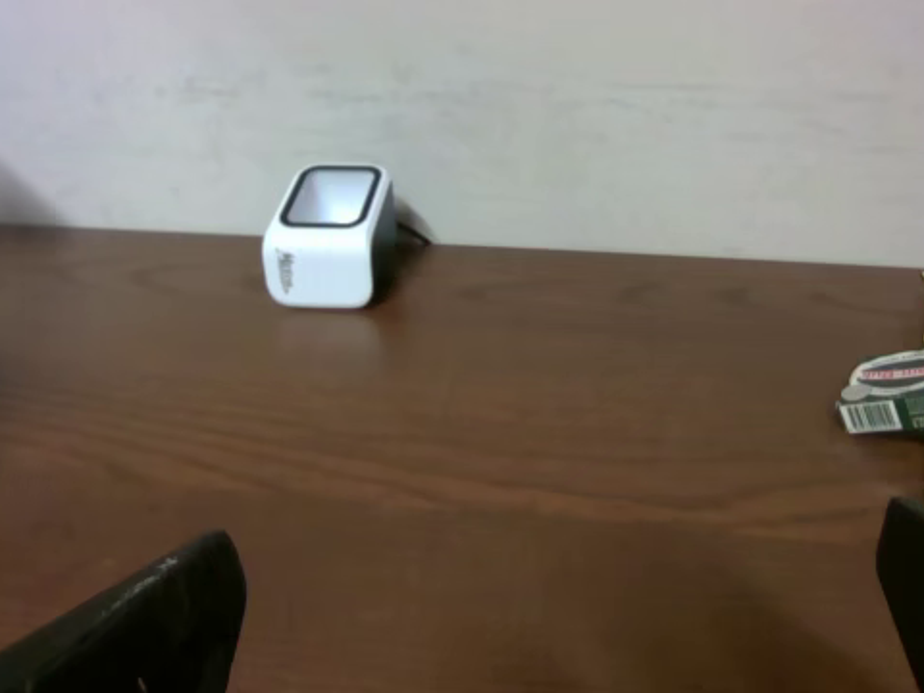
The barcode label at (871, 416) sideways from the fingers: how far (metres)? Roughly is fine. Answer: 0.19 m to the right
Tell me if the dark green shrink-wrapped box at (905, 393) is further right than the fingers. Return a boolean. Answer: true
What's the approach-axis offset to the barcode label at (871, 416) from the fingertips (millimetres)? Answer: about 241 mm
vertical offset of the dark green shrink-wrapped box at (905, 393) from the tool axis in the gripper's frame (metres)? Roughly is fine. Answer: 0.10 m down
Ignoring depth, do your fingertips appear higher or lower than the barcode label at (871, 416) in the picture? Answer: lower
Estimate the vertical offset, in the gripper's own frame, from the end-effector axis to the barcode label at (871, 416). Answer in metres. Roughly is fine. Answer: 0.12 m down
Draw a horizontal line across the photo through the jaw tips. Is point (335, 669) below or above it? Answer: below
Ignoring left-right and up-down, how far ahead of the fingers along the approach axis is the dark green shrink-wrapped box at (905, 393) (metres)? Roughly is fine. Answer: about 0.23 m
